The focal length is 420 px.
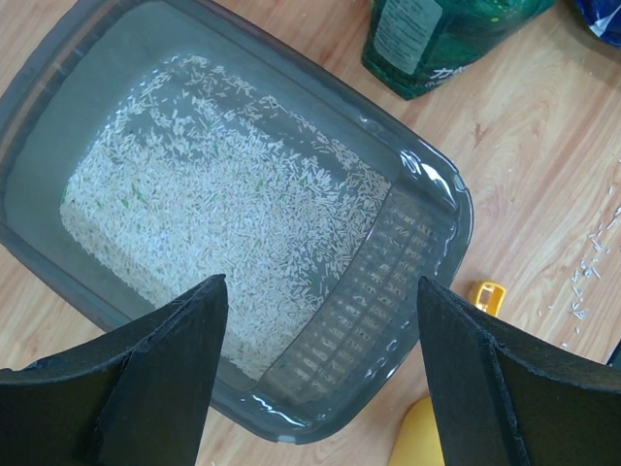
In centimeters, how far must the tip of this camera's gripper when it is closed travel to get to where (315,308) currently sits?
23.5

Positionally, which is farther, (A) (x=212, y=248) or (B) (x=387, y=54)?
(A) (x=212, y=248)

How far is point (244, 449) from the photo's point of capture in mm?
377

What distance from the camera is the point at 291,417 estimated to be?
0.299 metres

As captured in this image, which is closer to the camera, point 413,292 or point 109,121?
point 413,292

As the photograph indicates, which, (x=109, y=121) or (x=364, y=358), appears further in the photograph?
(x=109, y=121)

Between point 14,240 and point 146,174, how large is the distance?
0.427 ft

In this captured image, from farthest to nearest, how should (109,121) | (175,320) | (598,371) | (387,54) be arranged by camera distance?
(109,121), (387,54), (175,320), (598,371)

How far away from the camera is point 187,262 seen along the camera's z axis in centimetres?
38.7

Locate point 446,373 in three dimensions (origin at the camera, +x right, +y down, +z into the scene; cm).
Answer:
(3.7, 3.8, 11.2)

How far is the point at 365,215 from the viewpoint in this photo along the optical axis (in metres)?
0.385

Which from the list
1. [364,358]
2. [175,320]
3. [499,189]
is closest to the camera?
[175,320]

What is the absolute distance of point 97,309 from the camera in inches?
11.89

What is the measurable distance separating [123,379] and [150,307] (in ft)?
1.081

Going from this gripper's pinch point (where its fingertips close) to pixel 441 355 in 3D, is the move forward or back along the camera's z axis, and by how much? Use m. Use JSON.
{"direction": "back", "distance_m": 0.031}

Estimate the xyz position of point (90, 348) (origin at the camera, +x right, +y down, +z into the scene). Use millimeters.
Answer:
(-45, 23, 86)

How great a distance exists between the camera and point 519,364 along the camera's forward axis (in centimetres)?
7.5

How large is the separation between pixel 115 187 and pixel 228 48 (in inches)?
6.79

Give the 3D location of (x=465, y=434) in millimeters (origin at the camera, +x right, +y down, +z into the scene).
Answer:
(36, 48, 97)

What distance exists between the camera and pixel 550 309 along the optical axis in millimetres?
368

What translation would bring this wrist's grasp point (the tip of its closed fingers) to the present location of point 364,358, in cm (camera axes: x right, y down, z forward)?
(3.6, 7.3, 15.6)

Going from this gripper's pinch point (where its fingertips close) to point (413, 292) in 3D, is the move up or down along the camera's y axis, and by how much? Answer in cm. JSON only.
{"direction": "down", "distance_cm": 2.5}

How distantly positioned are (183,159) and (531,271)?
1.107ft

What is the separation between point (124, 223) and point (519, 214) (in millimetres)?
366

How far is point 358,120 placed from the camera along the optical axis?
0.311 m

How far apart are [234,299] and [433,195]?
0.197 metres

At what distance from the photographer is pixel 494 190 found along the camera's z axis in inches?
15.04
